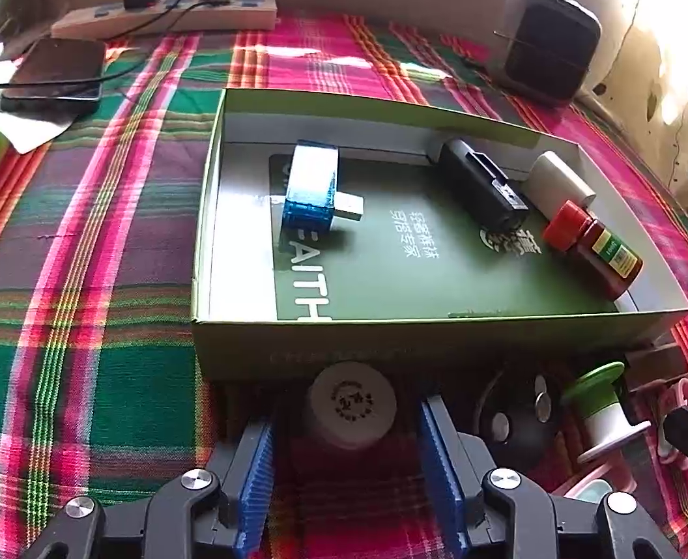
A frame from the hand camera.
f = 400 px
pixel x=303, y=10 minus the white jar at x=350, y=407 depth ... 34.2 cm
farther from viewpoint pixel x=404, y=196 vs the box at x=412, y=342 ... Pixel x=404, y=196
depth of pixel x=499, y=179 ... 20.8 cm
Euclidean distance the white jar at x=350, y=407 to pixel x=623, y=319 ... 12.3 cm
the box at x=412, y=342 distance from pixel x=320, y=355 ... 2.9 cm
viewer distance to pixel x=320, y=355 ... 12.2 cm
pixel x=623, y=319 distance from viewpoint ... 14.2 cm
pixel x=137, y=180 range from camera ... 18.3 cm
